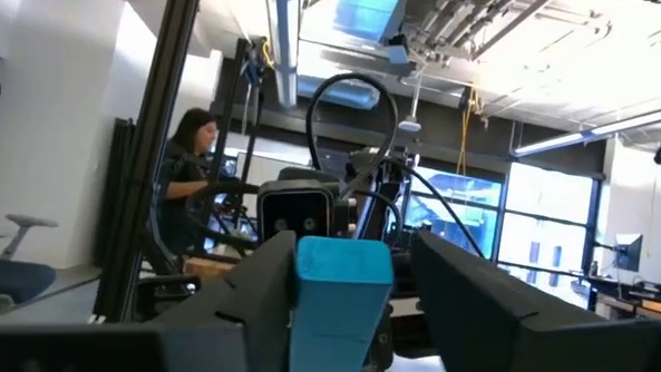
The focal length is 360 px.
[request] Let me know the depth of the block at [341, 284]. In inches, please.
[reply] 3.5
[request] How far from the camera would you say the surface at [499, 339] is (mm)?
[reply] 66
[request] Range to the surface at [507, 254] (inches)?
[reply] 174.4
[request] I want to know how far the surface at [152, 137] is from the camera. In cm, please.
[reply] 53.2
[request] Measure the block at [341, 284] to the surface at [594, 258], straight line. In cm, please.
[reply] 529.6
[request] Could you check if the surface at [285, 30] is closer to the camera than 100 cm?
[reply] No
